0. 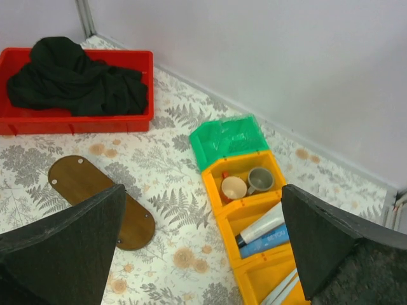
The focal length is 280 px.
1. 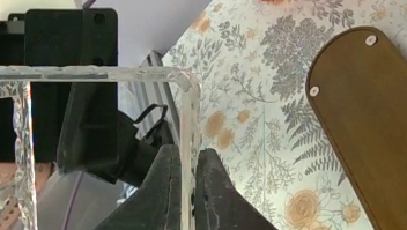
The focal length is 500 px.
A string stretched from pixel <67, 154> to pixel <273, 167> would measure 33.5 cm.
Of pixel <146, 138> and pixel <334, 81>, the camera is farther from pixel <146, 138>.
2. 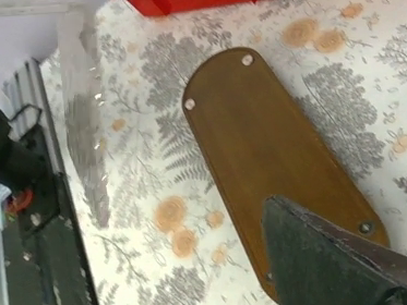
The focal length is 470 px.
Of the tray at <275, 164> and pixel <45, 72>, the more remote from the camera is pixel <45, 72>.
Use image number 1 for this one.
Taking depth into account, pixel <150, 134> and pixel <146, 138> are 0.9 cm apart.
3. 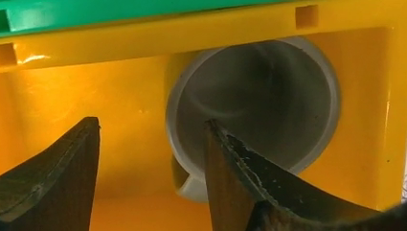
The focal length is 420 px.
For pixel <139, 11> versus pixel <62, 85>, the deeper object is pixel <62, 85>.
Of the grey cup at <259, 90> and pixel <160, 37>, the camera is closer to pixel <160, 37>.
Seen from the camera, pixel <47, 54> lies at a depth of 11.5 cm.
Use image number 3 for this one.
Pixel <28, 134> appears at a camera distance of 20.3 cm.
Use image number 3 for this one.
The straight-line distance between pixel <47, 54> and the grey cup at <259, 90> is 11.7 cm.
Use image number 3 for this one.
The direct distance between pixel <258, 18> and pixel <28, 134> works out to 13.8 cm.
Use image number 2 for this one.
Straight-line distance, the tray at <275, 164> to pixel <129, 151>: 21.9 cm.
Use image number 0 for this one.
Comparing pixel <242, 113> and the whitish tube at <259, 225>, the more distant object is pixel <242, 113>.
